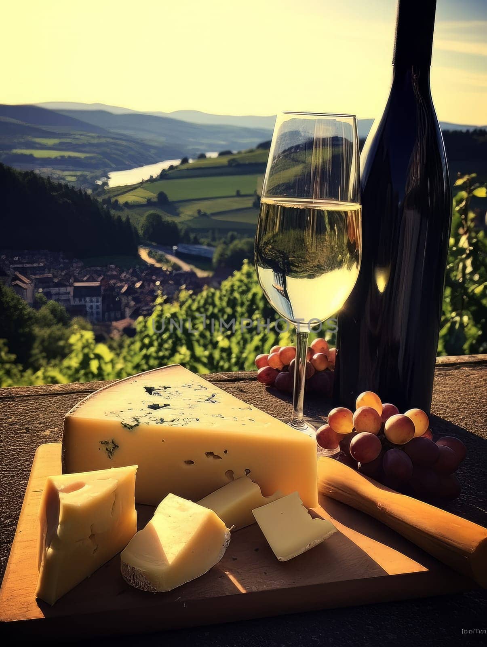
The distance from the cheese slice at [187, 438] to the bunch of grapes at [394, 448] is 5 inches.
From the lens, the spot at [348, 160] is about 22 inches away.
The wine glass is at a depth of 22 inches.
